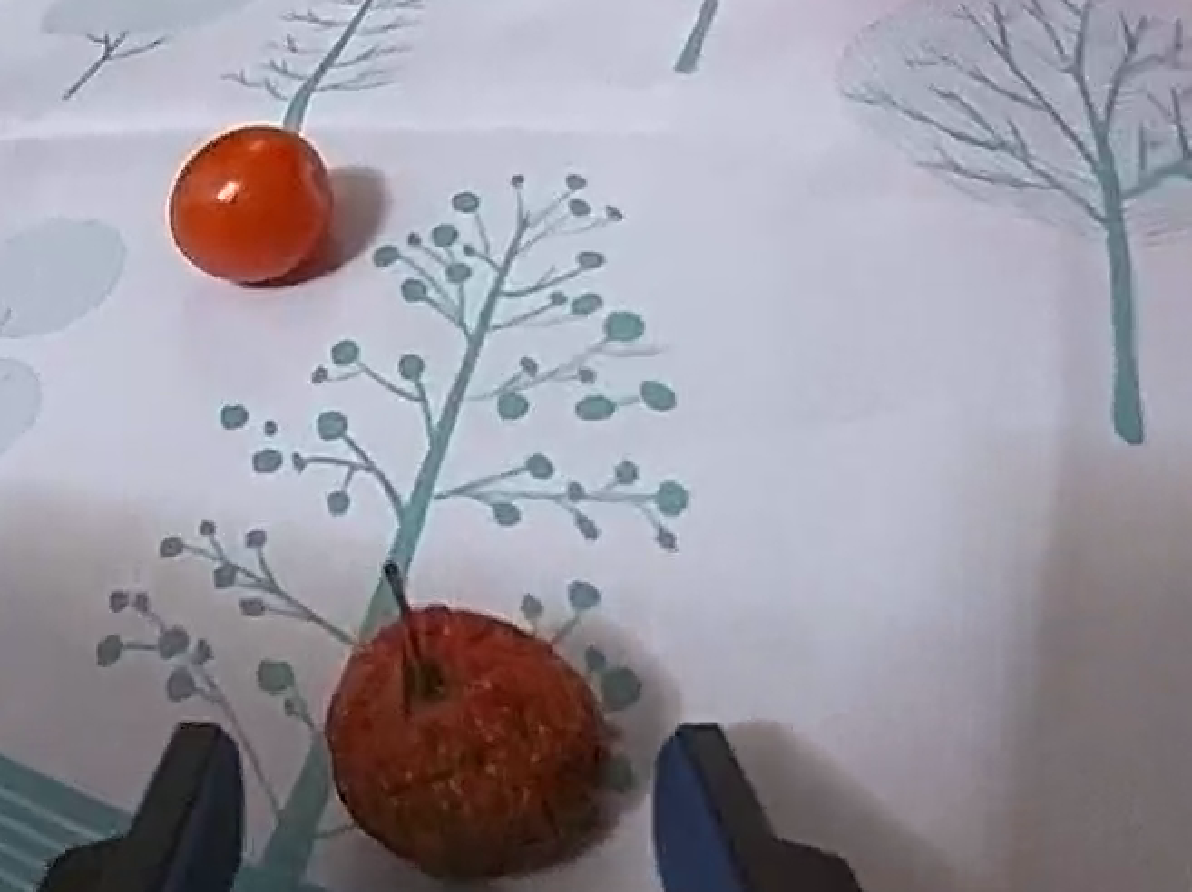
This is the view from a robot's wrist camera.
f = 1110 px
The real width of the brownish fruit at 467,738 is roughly 3.1 centimeters.
